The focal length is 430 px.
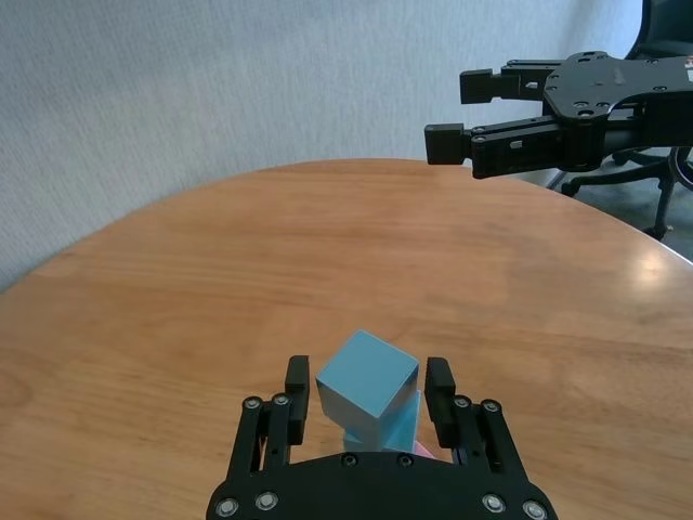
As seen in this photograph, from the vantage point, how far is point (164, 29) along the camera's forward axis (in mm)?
402

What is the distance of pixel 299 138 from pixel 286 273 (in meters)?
0.299

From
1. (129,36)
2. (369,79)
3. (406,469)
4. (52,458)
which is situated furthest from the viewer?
(369,79)

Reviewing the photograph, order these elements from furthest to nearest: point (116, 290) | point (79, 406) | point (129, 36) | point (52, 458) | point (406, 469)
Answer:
point (129, 36) → point (116, 290) → point (79, 406) → point (52, 458) → point (406, 469)

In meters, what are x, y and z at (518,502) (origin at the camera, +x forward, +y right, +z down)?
(0.095, 0.040, 0.053)

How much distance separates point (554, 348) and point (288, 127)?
0.432 m

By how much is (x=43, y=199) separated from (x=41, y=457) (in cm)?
23.7

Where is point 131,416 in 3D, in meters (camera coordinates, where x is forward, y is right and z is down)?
(0.264, -0.131, 0.095)

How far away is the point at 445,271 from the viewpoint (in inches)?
13.19

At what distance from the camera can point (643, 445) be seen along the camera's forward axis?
222mm

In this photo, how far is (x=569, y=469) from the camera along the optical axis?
216mm

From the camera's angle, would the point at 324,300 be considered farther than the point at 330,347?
Yes

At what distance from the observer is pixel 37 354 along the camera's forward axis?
0.310 metres

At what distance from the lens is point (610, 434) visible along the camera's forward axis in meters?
0.228

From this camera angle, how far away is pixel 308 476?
0.102m

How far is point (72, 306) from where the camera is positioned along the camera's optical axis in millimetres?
346

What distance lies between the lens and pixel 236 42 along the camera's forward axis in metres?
0.463

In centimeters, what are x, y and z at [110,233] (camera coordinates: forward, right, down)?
(42.1, -23.0, -3.1)

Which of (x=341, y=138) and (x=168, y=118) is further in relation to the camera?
(x=341, y=138)

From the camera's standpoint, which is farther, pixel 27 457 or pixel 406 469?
pixel 27 457

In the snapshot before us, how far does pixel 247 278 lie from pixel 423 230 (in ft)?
0.521

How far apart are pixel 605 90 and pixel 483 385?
0.169 metres

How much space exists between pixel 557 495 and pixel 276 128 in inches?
19.25
